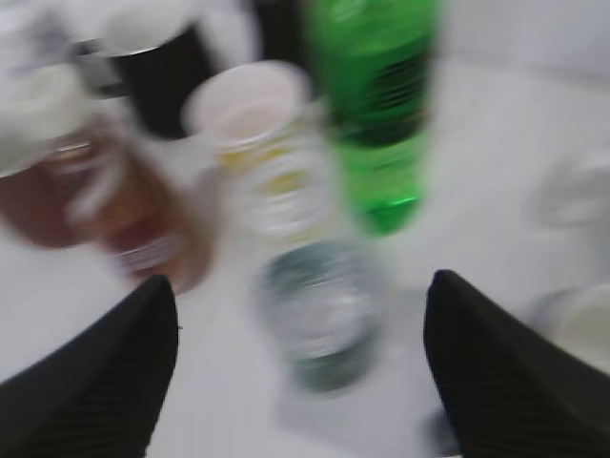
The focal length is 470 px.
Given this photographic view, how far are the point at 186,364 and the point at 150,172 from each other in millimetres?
119

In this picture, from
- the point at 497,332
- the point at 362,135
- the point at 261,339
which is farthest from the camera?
the point at 261,339

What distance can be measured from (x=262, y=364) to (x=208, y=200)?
140 mm

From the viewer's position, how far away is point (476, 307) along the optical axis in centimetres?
9.6

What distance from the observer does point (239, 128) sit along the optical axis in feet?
0.971

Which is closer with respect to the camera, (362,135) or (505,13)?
(362,135)

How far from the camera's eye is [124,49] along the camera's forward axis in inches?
14.20

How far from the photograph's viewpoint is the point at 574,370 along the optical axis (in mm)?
75

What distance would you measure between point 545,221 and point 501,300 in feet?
0.210

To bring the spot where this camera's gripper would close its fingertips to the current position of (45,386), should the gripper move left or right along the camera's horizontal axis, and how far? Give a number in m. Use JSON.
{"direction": "left", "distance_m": 0.039}

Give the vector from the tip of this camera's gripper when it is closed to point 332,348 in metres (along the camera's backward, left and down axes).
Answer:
(-0.083, -0.012, 0.034)

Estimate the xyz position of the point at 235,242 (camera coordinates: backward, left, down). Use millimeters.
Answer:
(-337, 51, 23)

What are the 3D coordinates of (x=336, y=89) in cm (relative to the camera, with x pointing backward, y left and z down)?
(-21.5, -1.4, -5.6)

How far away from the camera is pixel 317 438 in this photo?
252 millimetres

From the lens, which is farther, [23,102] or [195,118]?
[195,118]

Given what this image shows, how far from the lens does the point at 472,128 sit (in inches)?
14.19

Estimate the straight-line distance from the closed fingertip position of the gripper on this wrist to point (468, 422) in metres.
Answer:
0.046

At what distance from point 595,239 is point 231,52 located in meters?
0.345

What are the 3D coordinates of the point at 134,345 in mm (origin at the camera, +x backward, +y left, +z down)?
(-95, 35, 27)

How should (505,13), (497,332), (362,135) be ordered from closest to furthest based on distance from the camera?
1. (497,332)
2. (362,135)
3. (505,13)

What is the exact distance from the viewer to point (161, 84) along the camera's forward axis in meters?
0.367

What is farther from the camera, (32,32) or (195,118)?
(32,32)

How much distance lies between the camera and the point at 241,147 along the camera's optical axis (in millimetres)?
285

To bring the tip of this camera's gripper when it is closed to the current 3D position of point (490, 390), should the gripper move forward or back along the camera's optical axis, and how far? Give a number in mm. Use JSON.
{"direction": "back", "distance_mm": 36}

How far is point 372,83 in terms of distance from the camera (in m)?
0.207

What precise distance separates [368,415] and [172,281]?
0.484 feet

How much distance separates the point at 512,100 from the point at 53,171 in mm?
323
